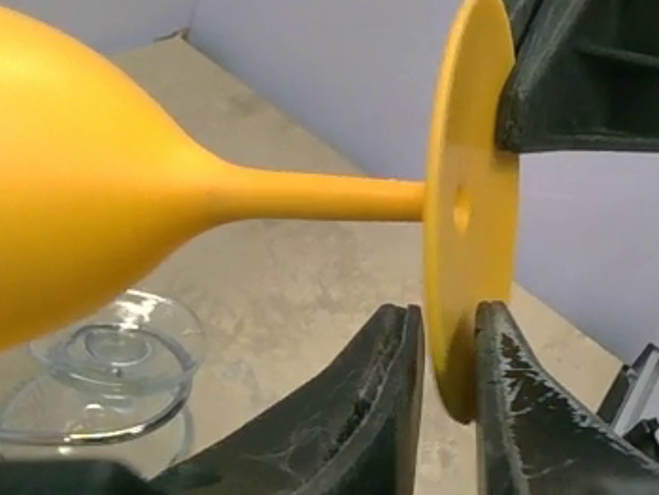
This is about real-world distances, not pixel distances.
The spot at <259, 87> and the spot at <533, 407> sit about 104.6 centimetres from each other.
Measured from the camera, the spot at <306, 444> is 8.4 centimetres away.
Measured from the camera, the spot at <452, 242> is 13.0 centimetres away.
From where the picture was taken, the spot at <533, 407> is about 9.2 centimetres away.
distance from the spot at <452, 242> to the spot at <293, 248> is roughly 74.1 centimetres
The range from the camera to the spot at <176, 59> is 105.8 centimetres.
From the spot at <176, 59> to the spot at <306, 444> it is 102.4 centimetres.
The nearer to the camera, of the spot at <16, 70> and the spot at <293, 248>, is the spot at <16, 70>.
